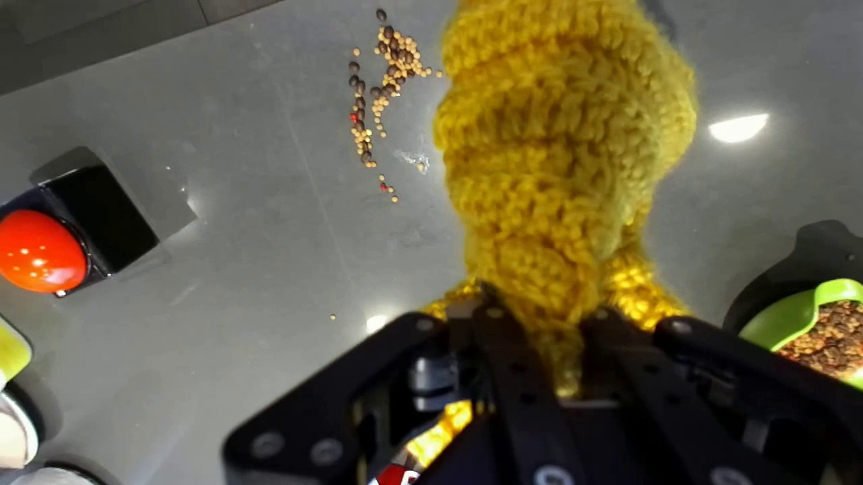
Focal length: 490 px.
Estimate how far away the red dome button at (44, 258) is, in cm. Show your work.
Real size: about 7.7 cm
Edges: (44, 213), (44, 292)
Size in pixels = 292 - 213 = 79 px
Depth = focal length * real size / size in pixels = 490 * 7.7 / 79 = 47.8 cm
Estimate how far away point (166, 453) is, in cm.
74.2
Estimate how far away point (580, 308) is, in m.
0.127
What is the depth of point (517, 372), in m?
0.096
